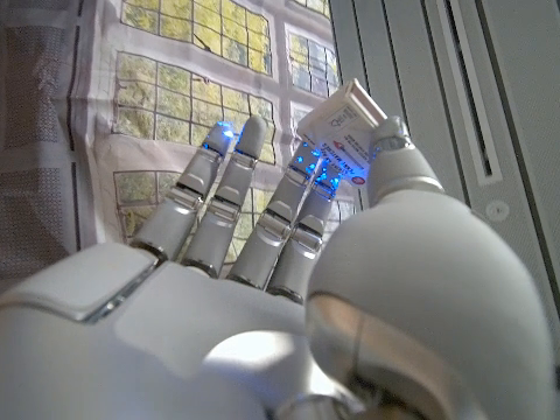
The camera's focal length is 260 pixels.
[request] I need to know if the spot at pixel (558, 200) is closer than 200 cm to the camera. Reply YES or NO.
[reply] YES
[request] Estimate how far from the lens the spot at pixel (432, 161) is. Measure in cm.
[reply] 129.1 cm
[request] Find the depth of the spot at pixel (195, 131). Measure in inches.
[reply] 20.6 in
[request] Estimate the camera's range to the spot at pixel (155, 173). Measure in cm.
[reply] 44.9 cm
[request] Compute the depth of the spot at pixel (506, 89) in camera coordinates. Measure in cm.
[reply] 106.6 cm
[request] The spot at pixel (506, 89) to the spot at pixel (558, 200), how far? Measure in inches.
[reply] 16.4 in
